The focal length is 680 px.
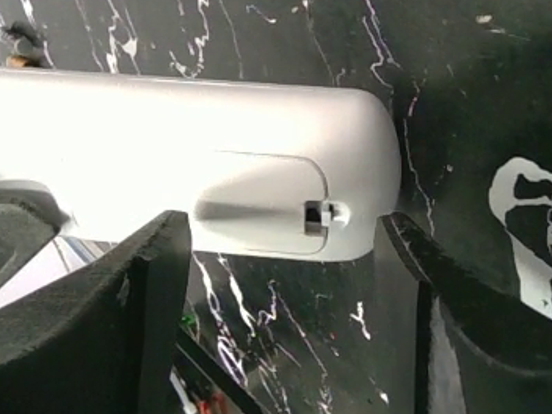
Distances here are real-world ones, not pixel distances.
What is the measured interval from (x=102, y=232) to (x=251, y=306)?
149 millimetres

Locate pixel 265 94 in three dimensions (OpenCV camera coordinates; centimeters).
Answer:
(-0.2, -2.6, 15.3)

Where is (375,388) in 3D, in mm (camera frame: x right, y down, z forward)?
(35, 63, 242)

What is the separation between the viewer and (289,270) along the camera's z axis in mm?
253

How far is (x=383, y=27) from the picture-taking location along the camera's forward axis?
0.468 feet

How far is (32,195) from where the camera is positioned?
0.164m

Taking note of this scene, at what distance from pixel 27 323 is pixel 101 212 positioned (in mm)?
78

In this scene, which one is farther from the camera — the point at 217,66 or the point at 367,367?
the point at 367,367

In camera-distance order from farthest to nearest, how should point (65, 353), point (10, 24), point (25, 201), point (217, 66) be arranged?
point (10, 24) > point (217, 66) > point (25, 201) > point (65, 353)

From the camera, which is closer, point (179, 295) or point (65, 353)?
point (65, 353)

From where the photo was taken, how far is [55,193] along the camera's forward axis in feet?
0.532

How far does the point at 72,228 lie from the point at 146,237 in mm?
47

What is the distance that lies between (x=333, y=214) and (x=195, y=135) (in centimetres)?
3.5

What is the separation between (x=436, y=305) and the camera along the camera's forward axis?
0.299 feet

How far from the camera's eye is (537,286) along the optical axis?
0.145 m

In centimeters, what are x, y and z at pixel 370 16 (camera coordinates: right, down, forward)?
(2.1, -4.2, 14.5)

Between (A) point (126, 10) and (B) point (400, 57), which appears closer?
(B) point (400, 57)

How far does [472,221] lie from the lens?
0.152 meters

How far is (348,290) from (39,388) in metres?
0.158

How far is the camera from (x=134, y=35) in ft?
0.864

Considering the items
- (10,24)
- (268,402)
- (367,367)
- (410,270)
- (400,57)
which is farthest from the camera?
(10,24)

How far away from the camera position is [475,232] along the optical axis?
153mm

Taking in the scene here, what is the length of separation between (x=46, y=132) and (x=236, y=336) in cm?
21.5
